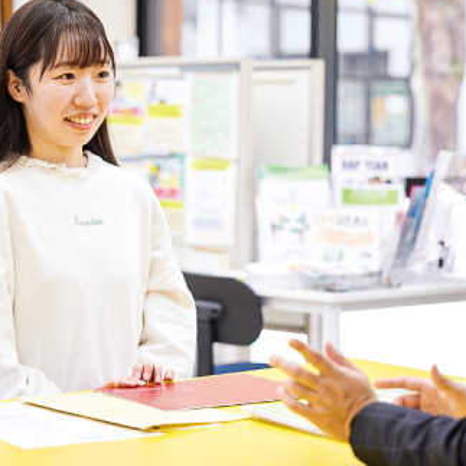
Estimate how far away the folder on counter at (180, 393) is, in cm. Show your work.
Opposite edges: (118, 397), (277, 382)
Real span ≈ 24.1 cm
Span in the image = √((277 − 118)² + (397 − 382)²) = 160 px
Focal length ≈ 990 px
Distance = focal length × real span ÷ span in the image = 990 × 24.1 ÷ 160 = 149.1 cm
